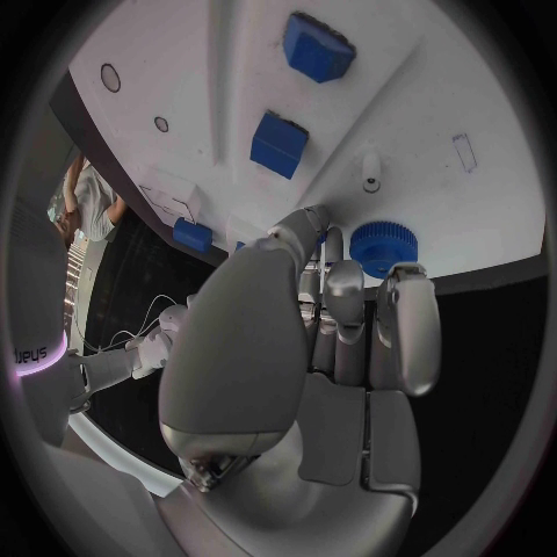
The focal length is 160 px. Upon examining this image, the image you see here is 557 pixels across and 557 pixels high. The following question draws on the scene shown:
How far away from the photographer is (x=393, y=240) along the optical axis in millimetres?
95

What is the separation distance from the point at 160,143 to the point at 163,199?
68 millimetres

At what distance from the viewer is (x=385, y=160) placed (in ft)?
0.203

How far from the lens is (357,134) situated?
0.188 feet

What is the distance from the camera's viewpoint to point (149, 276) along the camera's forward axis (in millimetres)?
898

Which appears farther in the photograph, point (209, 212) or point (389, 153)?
point (209, 212)

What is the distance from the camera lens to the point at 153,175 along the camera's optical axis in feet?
0.387

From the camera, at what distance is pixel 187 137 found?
0.244 feet

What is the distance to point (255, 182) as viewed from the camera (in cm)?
10.2

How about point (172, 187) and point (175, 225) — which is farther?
point (175, 225)

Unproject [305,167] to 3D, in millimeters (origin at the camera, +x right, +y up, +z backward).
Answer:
(13, 50, -78)

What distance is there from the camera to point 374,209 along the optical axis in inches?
3.71

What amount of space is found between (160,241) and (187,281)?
1.061 ft

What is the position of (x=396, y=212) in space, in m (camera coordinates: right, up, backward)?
(0.077, 0.036, -0.087)

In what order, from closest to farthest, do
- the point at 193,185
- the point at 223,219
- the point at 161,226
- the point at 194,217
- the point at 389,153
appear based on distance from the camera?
1. the point at 389,153
2. the point at 193,185
3. the point at 194,217
4. the point at 223,219
5. the point at 161,226

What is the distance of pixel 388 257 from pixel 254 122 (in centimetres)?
11.2

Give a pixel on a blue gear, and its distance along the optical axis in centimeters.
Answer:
[383, 246], 10.4 centimeters
